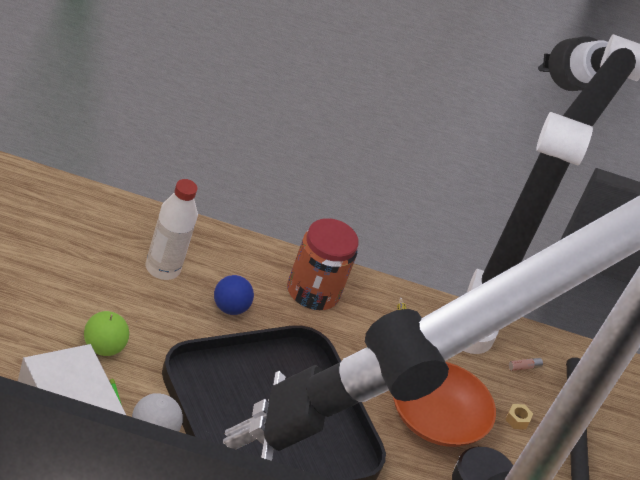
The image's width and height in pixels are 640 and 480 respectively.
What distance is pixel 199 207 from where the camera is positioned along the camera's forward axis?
4210mm

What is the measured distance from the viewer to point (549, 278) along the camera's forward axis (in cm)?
211.5

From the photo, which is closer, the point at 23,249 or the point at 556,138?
the point at 556,138

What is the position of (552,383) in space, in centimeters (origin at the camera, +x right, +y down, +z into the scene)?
(33.9, 20.9, 292.7)

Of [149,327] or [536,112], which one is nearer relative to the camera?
[149,327]

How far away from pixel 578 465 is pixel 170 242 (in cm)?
64.9

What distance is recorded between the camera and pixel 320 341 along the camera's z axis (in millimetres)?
2849

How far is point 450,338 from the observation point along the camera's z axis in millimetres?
2084

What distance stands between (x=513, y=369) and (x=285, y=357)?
0.343 meters

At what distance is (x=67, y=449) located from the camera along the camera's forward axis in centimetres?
203.6

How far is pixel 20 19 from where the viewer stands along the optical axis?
4479mm

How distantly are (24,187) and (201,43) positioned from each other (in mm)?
1703

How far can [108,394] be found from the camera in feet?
8.494

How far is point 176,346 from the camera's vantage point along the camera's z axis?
2.759 meters

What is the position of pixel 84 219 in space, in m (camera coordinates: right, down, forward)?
(-0.342, -0.030, 2.915)

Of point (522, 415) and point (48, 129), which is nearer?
point (522, 415)

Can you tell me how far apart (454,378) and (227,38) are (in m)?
1.928

